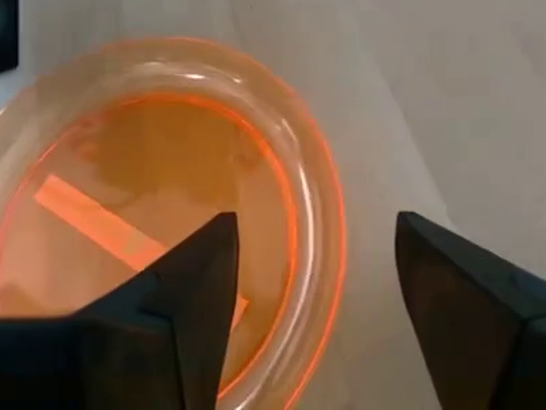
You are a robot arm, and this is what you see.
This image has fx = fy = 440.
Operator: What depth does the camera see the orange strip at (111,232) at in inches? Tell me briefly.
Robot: The depth of the orange strip at (111,232) is 6.3 in.
